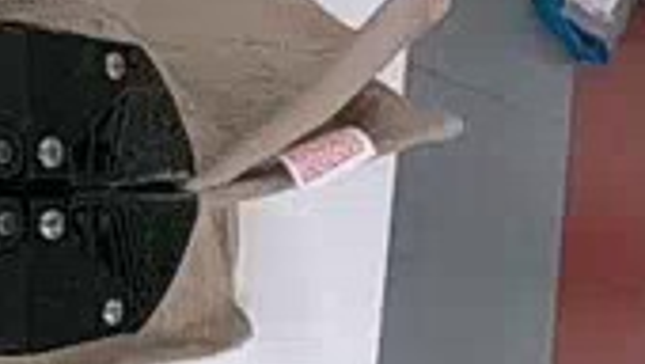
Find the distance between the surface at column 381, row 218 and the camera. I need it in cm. 48.1
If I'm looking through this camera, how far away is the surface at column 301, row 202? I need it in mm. 442
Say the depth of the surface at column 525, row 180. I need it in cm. 197.8
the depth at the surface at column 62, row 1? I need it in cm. 34.5
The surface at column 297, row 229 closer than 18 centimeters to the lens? nope
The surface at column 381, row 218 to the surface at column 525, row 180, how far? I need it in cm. 156.8
